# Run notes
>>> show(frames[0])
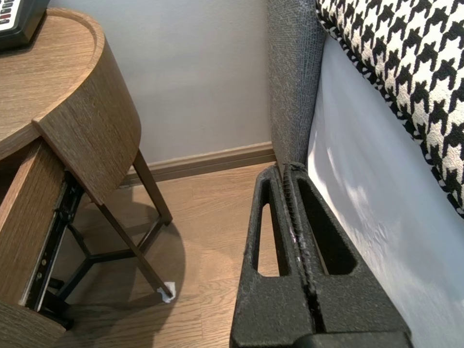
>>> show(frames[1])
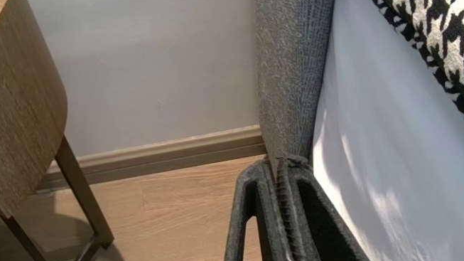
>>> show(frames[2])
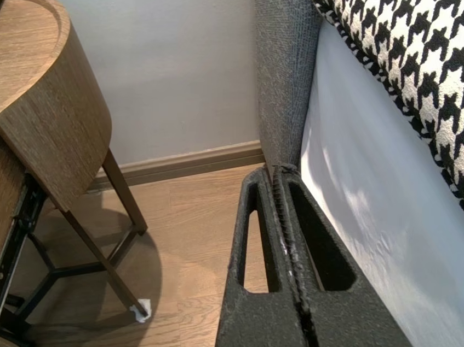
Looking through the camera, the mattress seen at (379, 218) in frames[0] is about 31.4 cm away.
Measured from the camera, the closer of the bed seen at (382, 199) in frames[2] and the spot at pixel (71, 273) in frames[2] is the bed seen at (382, 199) in frames[2].
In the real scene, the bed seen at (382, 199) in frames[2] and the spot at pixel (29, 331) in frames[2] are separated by 87.7 cm, point to point.
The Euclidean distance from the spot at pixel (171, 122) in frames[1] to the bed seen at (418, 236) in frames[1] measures 72.6 cm.
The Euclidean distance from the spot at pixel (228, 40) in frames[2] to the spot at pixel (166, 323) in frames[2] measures 64.1 cm.
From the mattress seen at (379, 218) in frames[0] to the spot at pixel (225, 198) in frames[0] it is 74.2 cm.
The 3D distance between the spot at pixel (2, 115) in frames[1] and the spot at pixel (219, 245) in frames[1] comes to 63.7 cm.
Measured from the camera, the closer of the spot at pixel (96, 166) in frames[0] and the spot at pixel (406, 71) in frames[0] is the spot at pixel (406, 71) in frames[0].
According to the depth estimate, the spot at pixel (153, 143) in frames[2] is 98.3 cm from the camera.
